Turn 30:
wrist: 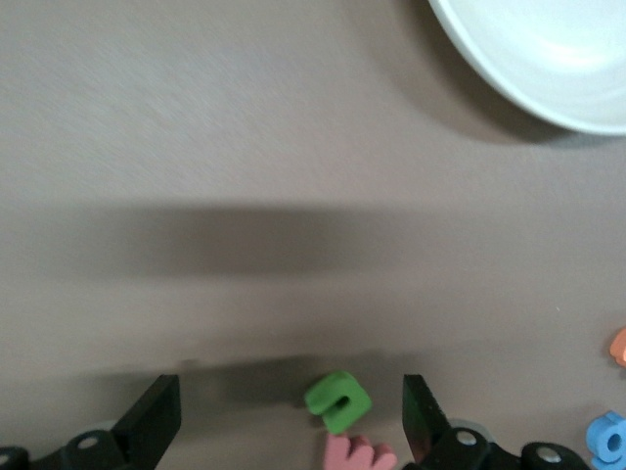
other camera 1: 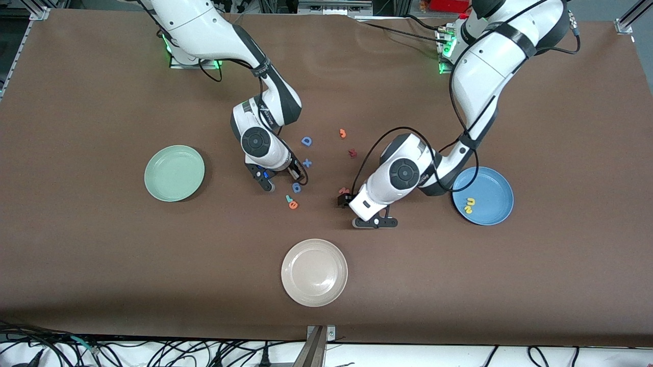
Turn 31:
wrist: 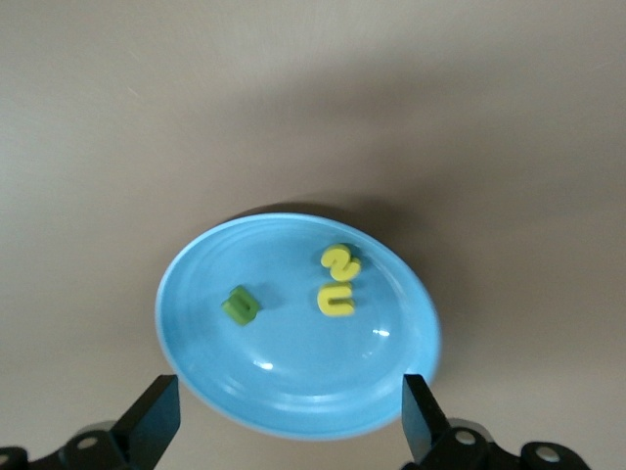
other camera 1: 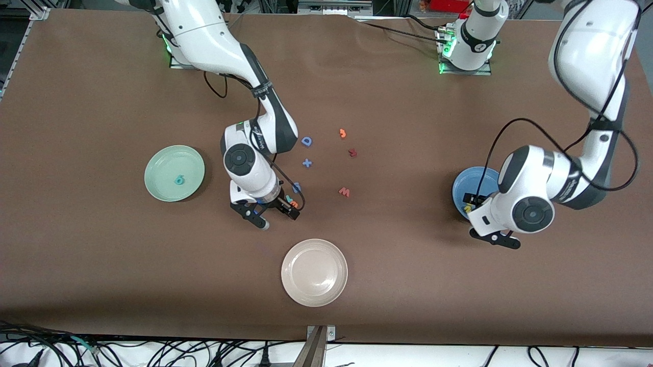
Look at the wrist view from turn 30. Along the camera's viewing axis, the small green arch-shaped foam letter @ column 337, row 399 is 0.177m out.
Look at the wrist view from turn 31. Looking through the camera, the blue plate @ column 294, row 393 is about 0.304m away.
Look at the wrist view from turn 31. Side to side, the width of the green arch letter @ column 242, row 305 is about 0.023m.
